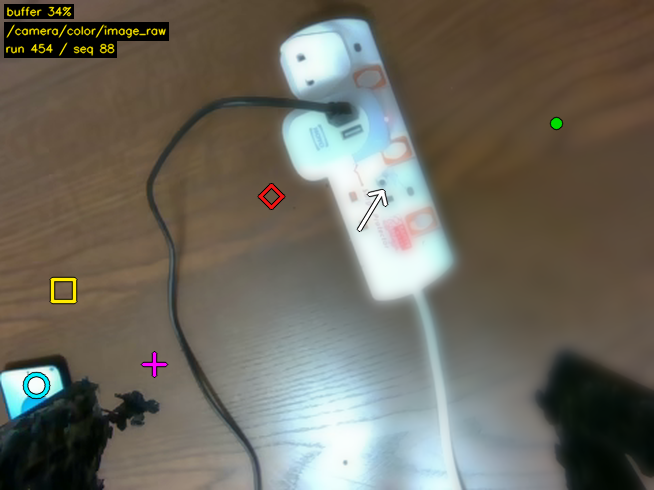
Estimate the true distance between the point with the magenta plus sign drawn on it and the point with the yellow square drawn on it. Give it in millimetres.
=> 111 mm
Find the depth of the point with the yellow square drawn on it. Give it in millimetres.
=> 401 mm
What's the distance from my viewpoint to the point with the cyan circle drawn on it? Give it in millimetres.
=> 412 mm
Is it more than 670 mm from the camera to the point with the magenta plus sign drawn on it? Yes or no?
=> No
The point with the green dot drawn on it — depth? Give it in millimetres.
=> 326 mm
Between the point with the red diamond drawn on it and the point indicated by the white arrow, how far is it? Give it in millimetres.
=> 94 mm
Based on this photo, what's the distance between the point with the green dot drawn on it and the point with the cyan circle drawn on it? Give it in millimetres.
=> 508 mm
